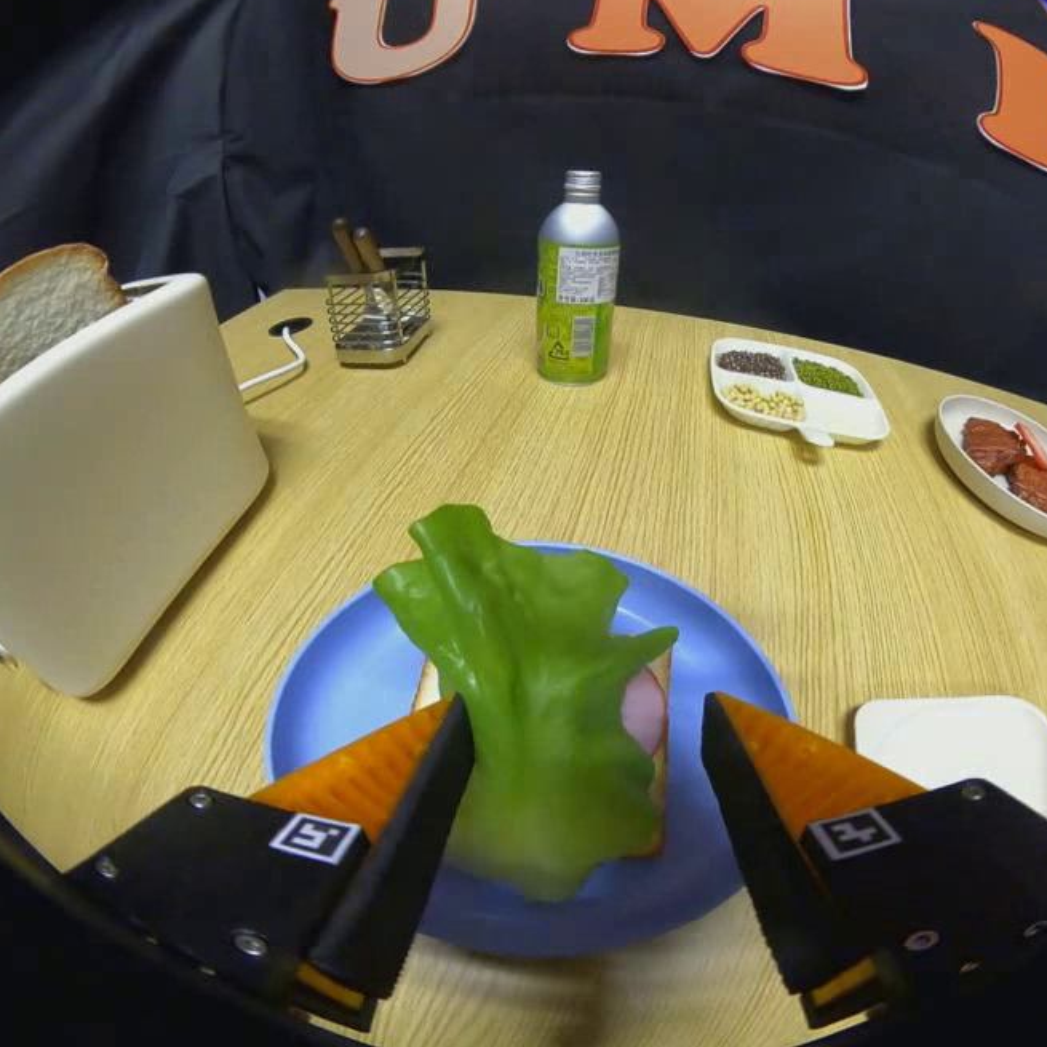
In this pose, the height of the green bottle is 18.7cm.
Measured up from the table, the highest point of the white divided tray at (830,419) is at 2.1cm.
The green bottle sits 33.8cm from the camera.
